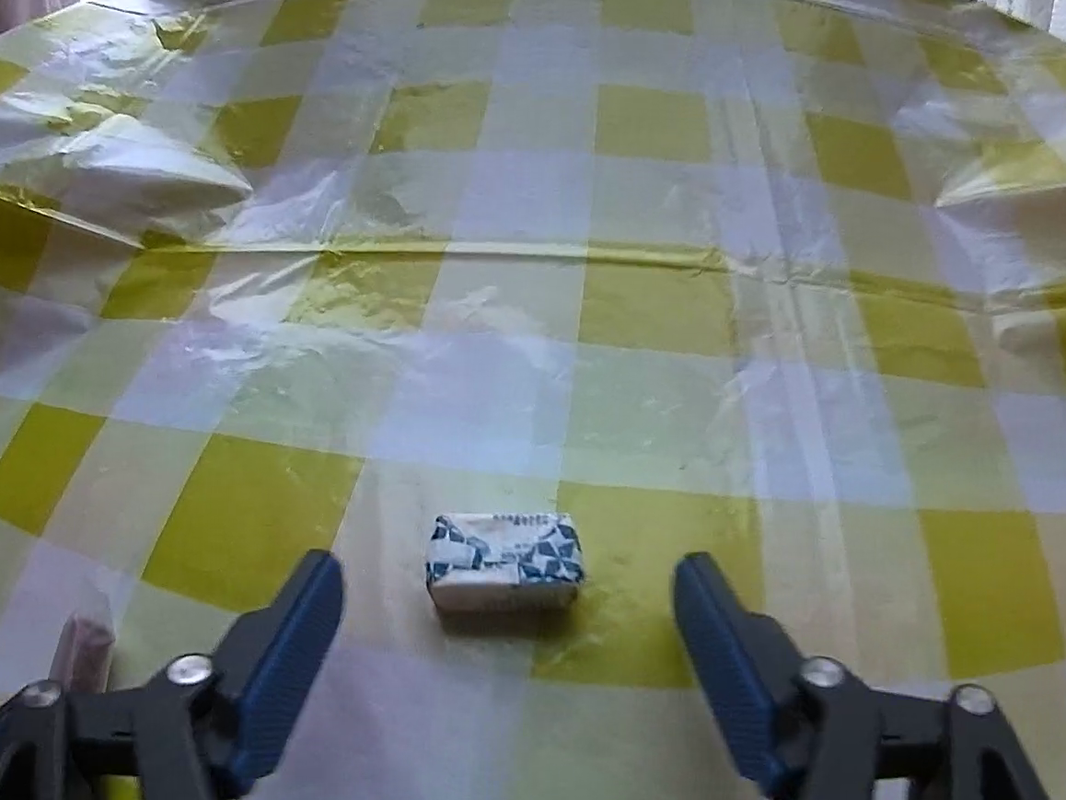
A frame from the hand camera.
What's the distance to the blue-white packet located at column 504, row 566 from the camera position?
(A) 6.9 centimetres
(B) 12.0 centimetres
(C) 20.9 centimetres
B
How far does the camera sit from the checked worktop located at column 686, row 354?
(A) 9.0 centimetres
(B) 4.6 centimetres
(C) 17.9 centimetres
C
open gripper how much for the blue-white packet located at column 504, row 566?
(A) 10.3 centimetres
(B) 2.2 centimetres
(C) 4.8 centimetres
B
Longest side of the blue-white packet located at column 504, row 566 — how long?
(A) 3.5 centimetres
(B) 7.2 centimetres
A
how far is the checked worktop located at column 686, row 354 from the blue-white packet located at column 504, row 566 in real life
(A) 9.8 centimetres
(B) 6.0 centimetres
A
